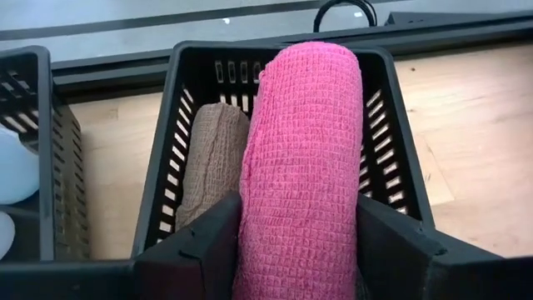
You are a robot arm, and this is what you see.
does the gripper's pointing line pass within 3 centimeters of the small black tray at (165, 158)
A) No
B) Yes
A)

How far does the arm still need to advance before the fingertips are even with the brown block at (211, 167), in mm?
10 millimeters.

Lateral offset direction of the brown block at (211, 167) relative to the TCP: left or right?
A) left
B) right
A)

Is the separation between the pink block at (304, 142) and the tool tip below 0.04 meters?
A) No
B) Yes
B)

